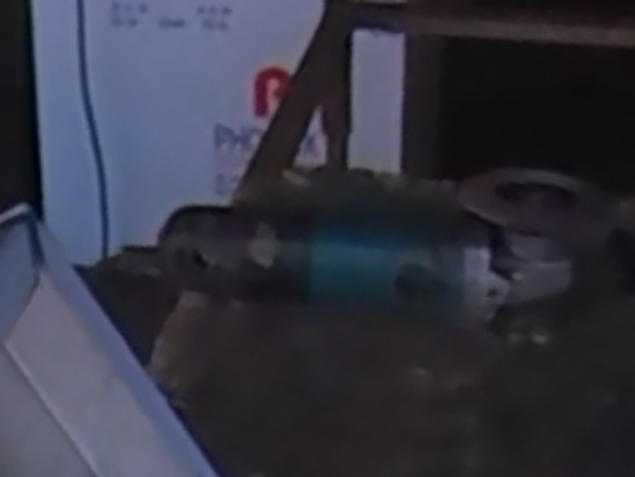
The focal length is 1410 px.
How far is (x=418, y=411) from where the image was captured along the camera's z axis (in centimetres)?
87.8

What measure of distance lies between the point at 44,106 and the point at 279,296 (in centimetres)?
176.8

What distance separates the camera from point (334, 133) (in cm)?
175.6

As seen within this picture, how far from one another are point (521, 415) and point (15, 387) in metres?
0.48

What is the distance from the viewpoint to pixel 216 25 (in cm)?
239.2

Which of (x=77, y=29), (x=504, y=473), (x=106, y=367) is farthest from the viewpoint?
(x=77, y=29)

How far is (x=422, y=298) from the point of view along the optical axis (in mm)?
952

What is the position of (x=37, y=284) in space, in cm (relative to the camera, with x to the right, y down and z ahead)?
(-8.3, 1.4, 41.3)

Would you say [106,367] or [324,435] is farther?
[324,435]

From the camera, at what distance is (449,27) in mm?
1648

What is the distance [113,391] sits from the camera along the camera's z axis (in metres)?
0.43

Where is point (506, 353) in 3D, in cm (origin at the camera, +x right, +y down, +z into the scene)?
(12.1, 7.4, 95.8)

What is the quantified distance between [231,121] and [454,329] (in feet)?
5.12

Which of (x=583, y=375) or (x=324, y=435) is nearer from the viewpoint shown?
(x=324, y=435)

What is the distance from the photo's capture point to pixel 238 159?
98.37 inches

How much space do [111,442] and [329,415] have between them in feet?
1.46

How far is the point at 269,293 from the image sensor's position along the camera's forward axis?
38.27 inches

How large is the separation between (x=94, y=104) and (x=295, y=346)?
164.4 centimetres

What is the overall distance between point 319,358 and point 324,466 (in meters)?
0.12

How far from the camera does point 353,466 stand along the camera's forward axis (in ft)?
2.71

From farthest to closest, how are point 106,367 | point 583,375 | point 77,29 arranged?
point 77,29 > point 583,375 > point 106,367

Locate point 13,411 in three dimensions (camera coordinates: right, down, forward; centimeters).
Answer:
(-9.7, 5.5, 44.4)

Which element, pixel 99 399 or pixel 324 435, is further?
pixel 324 435
